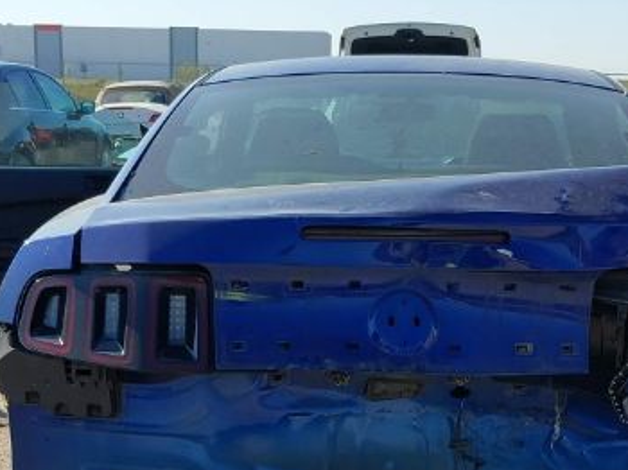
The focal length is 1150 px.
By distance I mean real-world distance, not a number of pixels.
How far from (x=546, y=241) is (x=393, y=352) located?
45cm

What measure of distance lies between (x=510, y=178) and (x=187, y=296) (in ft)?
2.81

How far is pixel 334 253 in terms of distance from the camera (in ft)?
9.04

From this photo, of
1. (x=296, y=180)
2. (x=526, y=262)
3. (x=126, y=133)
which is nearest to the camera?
(x=526, y=262)

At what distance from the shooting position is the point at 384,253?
9.04 feet

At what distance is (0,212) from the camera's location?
13.8ft

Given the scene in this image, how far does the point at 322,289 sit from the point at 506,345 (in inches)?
18.7

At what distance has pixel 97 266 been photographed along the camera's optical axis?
9.60 feet

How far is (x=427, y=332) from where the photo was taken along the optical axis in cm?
277

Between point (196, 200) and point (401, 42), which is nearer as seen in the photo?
point (196, 200)

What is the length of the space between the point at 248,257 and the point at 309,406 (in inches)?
17.4

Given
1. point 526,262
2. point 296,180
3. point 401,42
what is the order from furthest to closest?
point 401,42, point 296,180, point 526,262

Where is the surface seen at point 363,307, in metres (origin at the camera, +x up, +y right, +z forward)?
(-0.18, 0.12, 2.79)

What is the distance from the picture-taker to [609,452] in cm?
287

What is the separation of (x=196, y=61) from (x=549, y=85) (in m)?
56.3

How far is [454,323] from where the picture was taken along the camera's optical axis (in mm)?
2789

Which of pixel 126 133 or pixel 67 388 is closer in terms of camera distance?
pixel 67 388

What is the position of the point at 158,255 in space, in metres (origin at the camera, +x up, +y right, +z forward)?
(-0.05, -0.38, 2.82)

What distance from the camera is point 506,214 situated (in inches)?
107

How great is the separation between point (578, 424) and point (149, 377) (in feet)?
3.66

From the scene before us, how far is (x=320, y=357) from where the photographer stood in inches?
110

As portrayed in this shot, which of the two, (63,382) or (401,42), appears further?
(401,42)

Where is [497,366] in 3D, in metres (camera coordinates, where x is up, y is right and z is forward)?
(-0.32, 0.45, 2.79)
